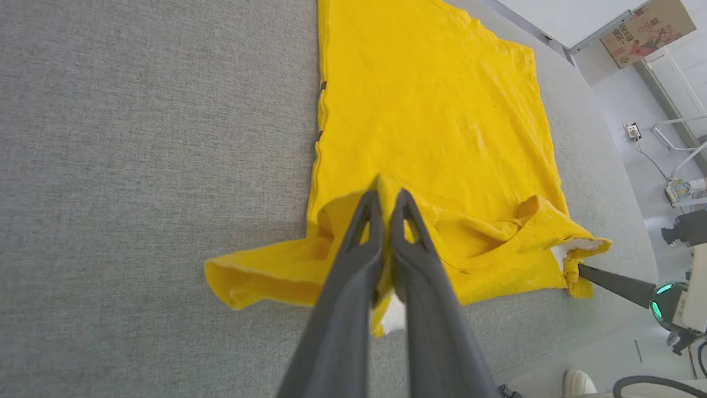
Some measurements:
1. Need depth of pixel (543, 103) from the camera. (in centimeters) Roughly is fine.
43
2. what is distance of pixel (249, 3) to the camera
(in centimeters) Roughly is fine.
23
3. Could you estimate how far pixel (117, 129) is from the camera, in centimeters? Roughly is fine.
17
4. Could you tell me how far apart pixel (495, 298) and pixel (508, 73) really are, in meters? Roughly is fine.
0.28
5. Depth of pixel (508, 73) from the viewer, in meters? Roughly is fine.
0.41
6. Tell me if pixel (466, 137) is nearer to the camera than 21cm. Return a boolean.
False
